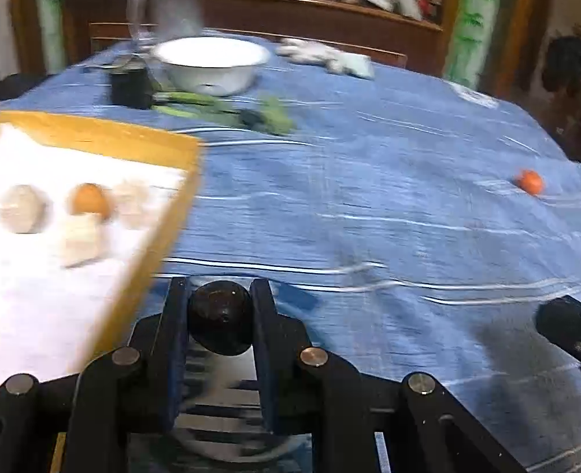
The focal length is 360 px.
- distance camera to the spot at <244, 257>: 247 millimeters
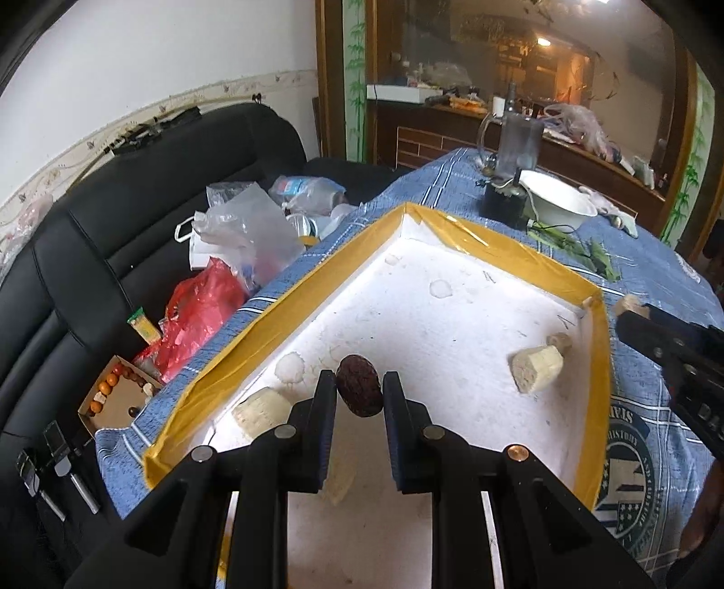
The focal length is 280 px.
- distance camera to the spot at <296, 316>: 197 millimeters
